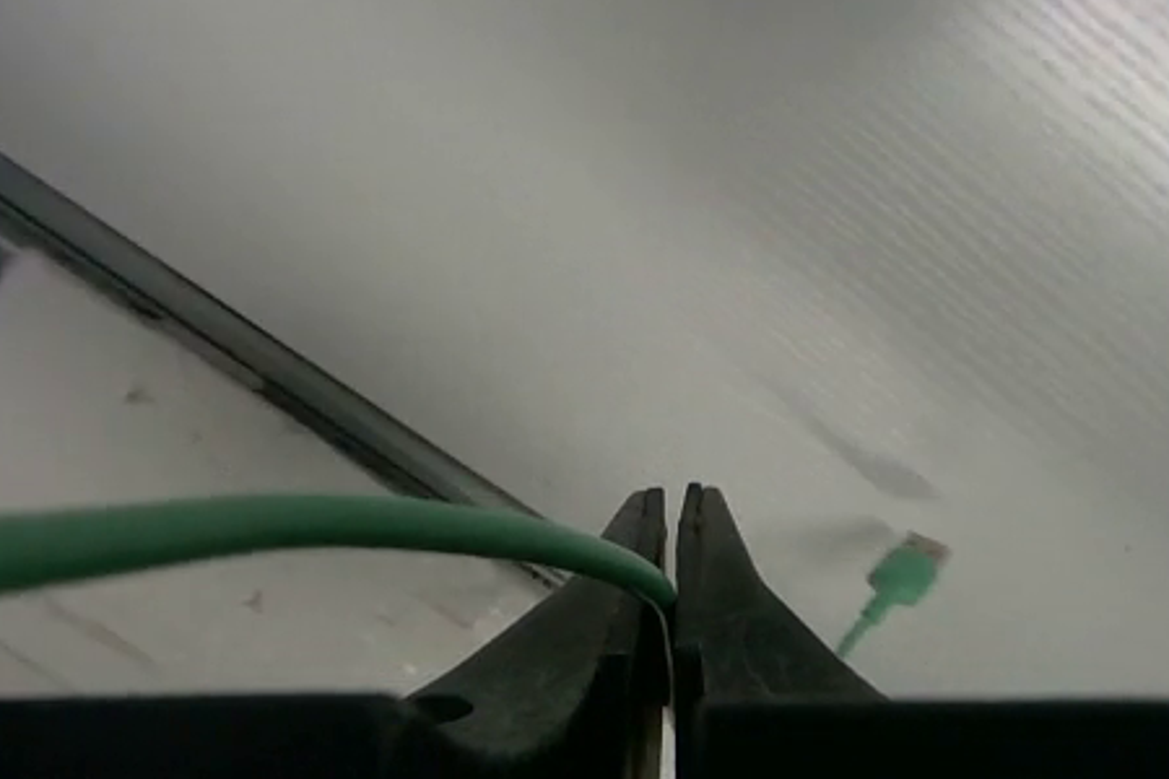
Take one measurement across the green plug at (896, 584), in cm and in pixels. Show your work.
Actual size ≈ 4.1 cm
Opposite edges: (842, 639), (937, 543)
Size in the image = √((937 - 842)² + (639 - 543)²) = 135 px
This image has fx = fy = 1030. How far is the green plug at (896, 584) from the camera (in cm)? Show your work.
Depth = focal length · actual size / size in the image = 1030 · 4.1 / 135 = 31.3 cm
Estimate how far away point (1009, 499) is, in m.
0.301
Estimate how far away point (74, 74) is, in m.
0.270
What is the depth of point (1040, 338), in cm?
29.0
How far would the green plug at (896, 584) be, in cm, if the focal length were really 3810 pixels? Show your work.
Depth = focal length · actual size / size in the image = 3810 · 4.1 / 135 = 115.7 cm
